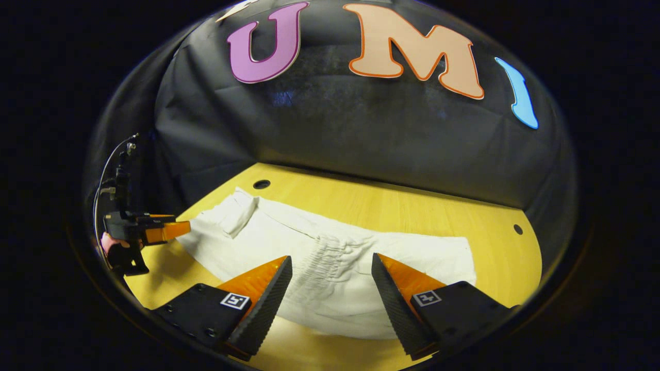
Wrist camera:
(1) How far away does the spot at pixel (x=240, y=273) sit from the point where this was shot? Report lengths in mm.
Solution: 237 millimeters
(2) How far away does the spot at pixel (x=273, y=163) sit from the point where this was shot? Report lengths in mm.
Solution: 636 millimeters
(3) How far away does the spot at pixel (x=237, y=189) sit from the point where this was shot? Report lengths in mm.
Solution: 458 millimeters
(4) How far away does the spot at pixel (x=279, y=158) sit from the point where this was shot? Report lengths in mm.
Solution: 588 millimeters
(5) How far away does the spot at pixel (x=261, y=261) sit from the point where this was shot? Report lengths in mm.
Solution: 264 millimeters
(6) How far away does the spot at pixel (x=328, y=313) sit from the point where this was shot? Report lengths in mm.
Solution: 174 millimeters
(7) Estimate the camera's range to the spot at pixel (x=336, y=296). Report lengths in mm.
Solution: 193 millimeters
